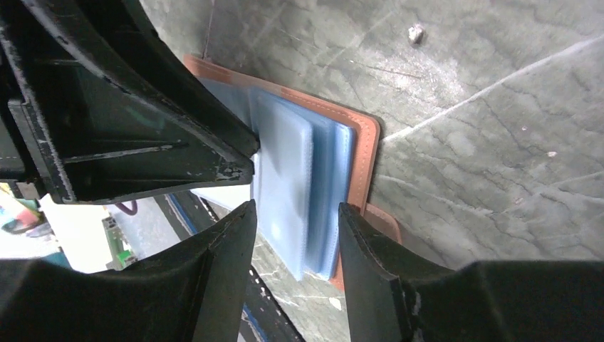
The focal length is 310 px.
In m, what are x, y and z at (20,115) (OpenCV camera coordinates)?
(-0.108, -0.020, 0.115)

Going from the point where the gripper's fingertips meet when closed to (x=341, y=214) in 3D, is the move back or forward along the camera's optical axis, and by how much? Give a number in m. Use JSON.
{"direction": "back", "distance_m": 0.026}

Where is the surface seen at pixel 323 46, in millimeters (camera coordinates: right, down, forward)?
(7, -53, 134)

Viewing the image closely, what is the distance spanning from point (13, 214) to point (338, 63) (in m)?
3.254

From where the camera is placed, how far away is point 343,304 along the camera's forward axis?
190 mm

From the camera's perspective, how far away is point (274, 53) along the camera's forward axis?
0.513 ft

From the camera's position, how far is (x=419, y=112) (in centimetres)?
11.3

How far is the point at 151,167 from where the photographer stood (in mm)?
147

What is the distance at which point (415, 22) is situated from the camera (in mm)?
103

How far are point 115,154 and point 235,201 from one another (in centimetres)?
11.1

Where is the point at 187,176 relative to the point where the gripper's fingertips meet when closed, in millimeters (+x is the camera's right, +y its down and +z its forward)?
(-53, -15, 3)

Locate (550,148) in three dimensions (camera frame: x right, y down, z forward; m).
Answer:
(0.071, -0.006, 0.089)

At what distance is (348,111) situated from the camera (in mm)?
133

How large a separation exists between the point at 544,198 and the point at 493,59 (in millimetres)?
45

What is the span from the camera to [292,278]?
0.734 ft

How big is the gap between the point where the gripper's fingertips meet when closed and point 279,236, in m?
0.043

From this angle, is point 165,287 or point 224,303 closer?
point 165,287

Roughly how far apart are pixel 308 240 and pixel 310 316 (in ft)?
0.289

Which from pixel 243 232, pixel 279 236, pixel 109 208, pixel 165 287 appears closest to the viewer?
pixel 165 287

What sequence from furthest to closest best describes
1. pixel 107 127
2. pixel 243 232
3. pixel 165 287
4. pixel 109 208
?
pixel 109 208
pixel 107 127
pixel 243 232
pixel 165 287

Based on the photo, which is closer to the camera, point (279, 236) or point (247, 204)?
point (247, 204)

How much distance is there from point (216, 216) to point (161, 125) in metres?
0.162

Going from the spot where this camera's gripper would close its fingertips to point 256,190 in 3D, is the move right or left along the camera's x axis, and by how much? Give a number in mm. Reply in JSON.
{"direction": "left", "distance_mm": 26}

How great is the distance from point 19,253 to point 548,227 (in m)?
3.127

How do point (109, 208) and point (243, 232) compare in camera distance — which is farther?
point (109, 208)

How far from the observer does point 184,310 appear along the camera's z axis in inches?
2.37

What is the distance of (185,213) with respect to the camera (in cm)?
34.3
